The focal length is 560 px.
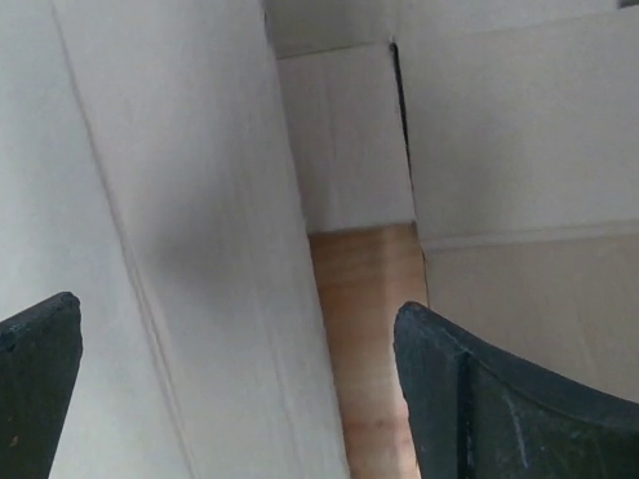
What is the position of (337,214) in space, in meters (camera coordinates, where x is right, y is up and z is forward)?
(0.005, 0.008, 0.180)

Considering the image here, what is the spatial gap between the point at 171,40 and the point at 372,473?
167mm

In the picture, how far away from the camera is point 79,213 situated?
169 mm

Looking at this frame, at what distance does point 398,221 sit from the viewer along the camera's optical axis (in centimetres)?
18.0

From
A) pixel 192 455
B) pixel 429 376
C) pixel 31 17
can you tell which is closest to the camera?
pixel 429 376

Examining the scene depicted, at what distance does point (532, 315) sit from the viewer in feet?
0.592

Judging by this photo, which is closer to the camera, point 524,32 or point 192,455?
point 524,32

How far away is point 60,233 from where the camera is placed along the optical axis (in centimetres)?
17.1

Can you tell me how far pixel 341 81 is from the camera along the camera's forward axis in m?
0.174

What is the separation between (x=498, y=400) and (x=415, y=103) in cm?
11.0

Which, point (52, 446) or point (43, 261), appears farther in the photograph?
point (43, 261)

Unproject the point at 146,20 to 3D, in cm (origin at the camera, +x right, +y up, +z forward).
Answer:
(-4.9, 6.2, 15.2)

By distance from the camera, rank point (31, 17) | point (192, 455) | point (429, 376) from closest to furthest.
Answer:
point (429, 376) < point (31, 17) < point (192, 455)

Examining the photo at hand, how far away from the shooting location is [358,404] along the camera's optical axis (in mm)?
207

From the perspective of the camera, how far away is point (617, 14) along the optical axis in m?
0.165

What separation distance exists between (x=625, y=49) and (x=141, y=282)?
16.0 centimetres

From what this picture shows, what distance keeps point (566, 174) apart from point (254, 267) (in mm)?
98

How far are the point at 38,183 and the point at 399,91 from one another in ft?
0.383

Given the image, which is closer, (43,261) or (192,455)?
(43,261)

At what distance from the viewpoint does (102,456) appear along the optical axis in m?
0.199

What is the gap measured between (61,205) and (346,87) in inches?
3.84

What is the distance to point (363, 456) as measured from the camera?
0.688ft

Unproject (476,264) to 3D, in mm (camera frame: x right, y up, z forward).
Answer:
(49, -8, 182)
